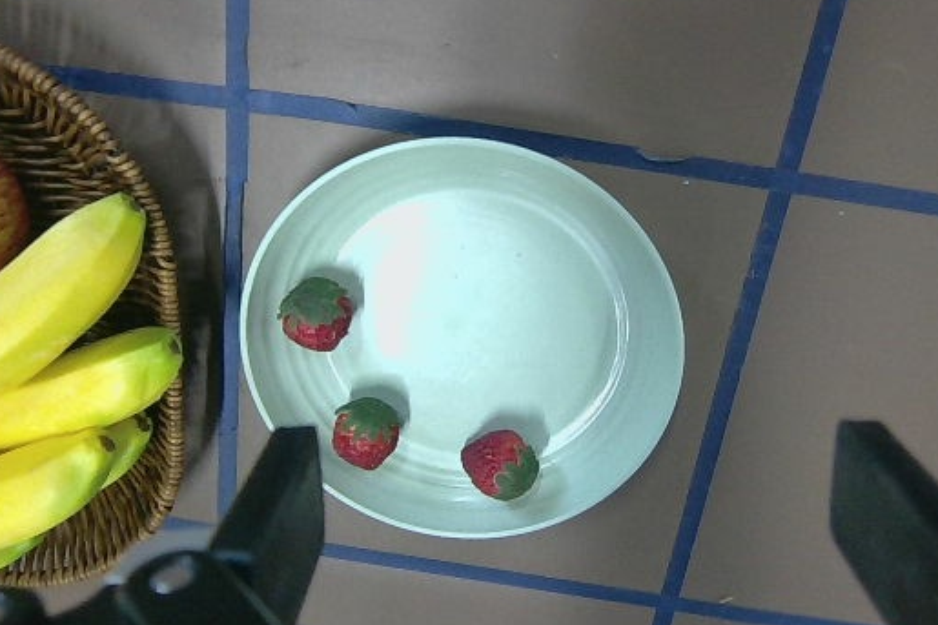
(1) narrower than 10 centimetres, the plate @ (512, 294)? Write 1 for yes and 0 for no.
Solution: 0
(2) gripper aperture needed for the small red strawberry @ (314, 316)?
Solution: Probably around 3.1 centimetres.
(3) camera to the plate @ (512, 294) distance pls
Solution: Roughly 38.3 centimetres from the viewpoint.
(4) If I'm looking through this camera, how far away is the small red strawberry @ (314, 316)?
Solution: It's about 36.7 centimetres away.
